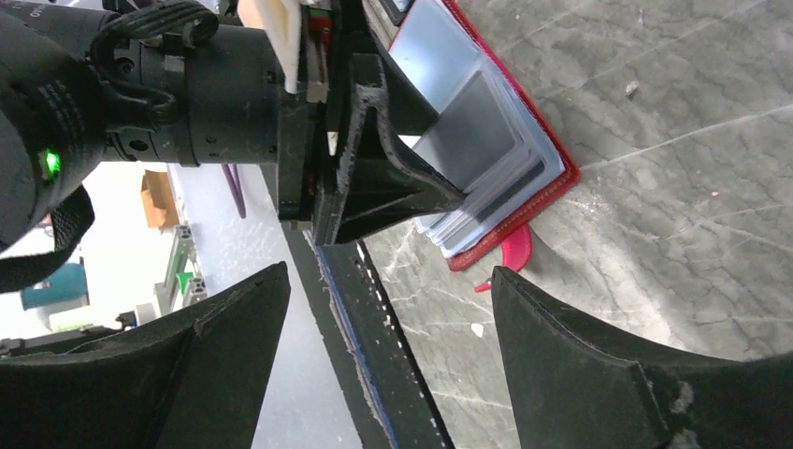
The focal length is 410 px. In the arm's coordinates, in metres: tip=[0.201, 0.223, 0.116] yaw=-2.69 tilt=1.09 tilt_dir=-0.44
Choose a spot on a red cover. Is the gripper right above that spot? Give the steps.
Red cover: pixel (569, 178)
Spot straight below the gripper: (547, 243)
Error right in the picture ≈ 0.013 m
Error up in the picture ≈ 0.035 m
Picture right, in the arm's axes = (cos(yaw), sin(yaw)) = (cos(-2.69), sin(-2.69)) = (-0.900, -0.436)
Picture up, in the arm's axes = (-sin(yaw), cos(yaw)) = (0.436, -0.900)
Move = error right × picture right + error up × picture up = 0.013 × (-0.900, -0.436) + 0.035 × (0.436, -0.900) = (0.004, -0.037) m
New position = tip + move = (0.201, 0.223) + (0.004, -0.037) = (0.205, 0.186) m
Distance to move = √(0.004² + (-0.037)²) = 0.037 m
Lined up (within 0.02 m)? 0.037 ≥ 0.02, so no
